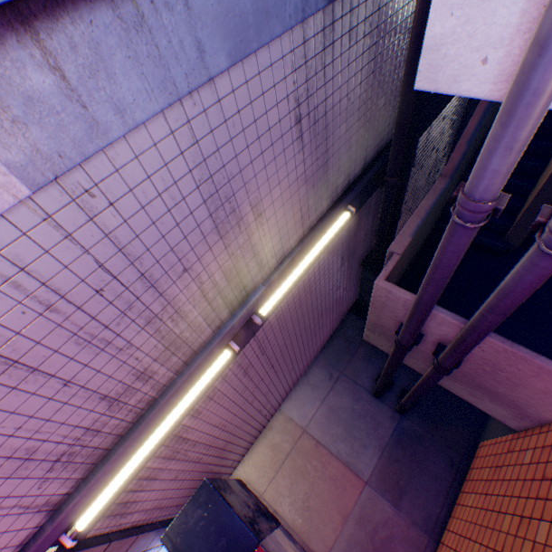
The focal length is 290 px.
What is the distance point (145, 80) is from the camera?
4.91 ft

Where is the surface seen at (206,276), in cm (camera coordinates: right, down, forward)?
(-63, 0, 263)

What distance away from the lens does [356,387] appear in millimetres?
6738

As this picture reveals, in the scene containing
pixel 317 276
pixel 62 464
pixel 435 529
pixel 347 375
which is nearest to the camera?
pixel 62 464

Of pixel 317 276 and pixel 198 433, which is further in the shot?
pixel 317 276

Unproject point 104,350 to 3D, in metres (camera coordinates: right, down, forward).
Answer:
(-1.25, 0.54, 2.11)

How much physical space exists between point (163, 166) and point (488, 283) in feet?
18.6

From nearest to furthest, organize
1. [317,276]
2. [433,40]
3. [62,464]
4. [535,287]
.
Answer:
[433,40] → [535,287] → [62,464] → [317,276]

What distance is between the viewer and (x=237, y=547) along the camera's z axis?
3.92 m

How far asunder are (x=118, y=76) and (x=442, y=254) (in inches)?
99.9

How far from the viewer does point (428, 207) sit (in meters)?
4.74

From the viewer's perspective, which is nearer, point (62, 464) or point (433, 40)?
point (433, 40)

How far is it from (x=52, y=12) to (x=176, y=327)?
2120 millimetres

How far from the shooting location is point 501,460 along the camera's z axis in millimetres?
4557

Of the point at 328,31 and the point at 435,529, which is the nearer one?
the point at 328,31

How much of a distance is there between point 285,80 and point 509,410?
5.27 m

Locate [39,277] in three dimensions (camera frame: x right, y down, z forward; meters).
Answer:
(-1.28, 0.01, 1.55)

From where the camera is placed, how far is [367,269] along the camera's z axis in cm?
648

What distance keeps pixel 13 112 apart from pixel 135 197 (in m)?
0.66

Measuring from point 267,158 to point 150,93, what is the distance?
3.83ft

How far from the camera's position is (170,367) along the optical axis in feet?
9.28

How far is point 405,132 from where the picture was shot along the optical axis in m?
3.98

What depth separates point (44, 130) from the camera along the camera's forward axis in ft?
4.20
